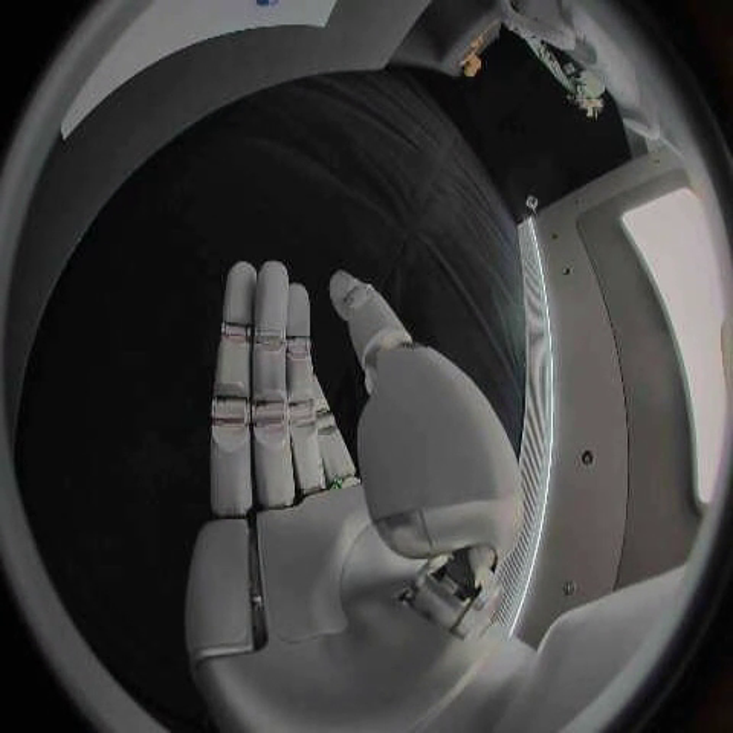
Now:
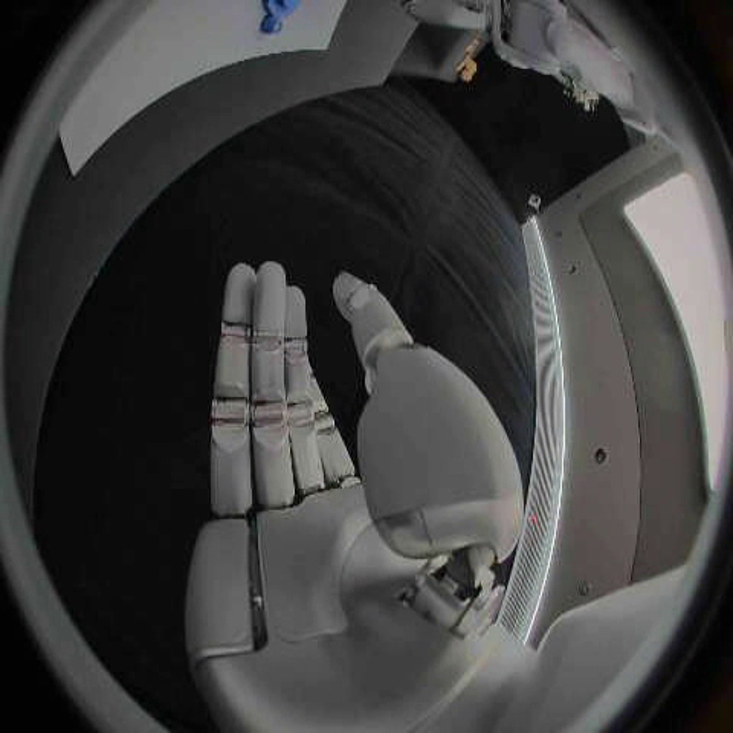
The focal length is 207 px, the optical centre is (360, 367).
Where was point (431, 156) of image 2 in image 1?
[430, 149]
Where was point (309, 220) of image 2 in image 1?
[301, 204]
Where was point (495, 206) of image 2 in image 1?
[492, 204]
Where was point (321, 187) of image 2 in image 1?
[315, 171]
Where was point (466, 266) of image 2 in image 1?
[461, 261]
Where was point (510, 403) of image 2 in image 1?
[501, 401]
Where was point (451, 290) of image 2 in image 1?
[444, 284]
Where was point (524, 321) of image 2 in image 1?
[517, 320]
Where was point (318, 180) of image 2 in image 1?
[313, 165]
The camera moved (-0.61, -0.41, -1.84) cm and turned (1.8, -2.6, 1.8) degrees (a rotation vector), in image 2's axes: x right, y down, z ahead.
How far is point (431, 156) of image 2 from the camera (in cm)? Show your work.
In image 1: (430, 149)
Lens distortion: too large to triangulate
Depth by eye ≈ 118.4 cm
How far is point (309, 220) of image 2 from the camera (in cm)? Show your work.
In image 1: (301, 204)
Lens distortion: too large to triangulate
Depth by eye ≈ 64.5 cm
